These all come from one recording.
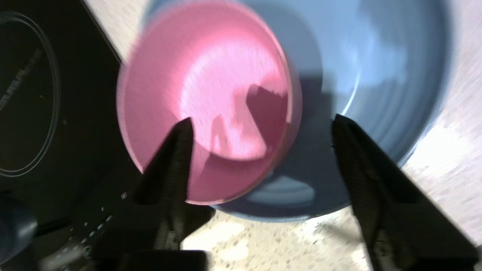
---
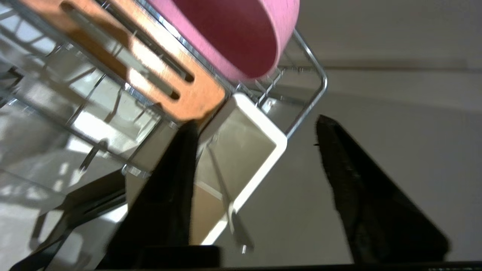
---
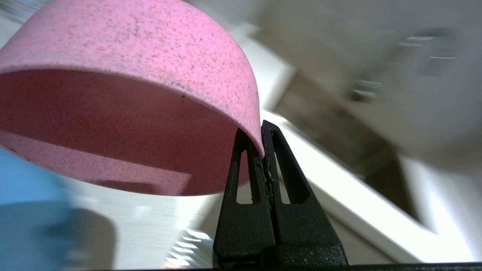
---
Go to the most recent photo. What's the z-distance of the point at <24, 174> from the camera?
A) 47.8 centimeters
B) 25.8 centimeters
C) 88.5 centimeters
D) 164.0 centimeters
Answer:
B)
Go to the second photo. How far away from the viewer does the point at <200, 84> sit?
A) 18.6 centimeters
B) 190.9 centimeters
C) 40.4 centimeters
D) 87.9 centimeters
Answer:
A)
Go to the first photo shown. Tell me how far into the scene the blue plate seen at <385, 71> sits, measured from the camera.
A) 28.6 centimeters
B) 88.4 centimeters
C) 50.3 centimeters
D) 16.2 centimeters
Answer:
D)
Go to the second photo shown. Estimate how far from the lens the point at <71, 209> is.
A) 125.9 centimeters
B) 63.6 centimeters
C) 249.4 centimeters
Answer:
B)
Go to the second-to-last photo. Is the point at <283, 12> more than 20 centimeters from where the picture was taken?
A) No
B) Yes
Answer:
A)
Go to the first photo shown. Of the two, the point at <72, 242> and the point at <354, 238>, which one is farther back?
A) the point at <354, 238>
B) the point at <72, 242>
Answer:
B)
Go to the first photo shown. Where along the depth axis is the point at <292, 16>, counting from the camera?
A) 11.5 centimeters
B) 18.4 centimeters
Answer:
B)
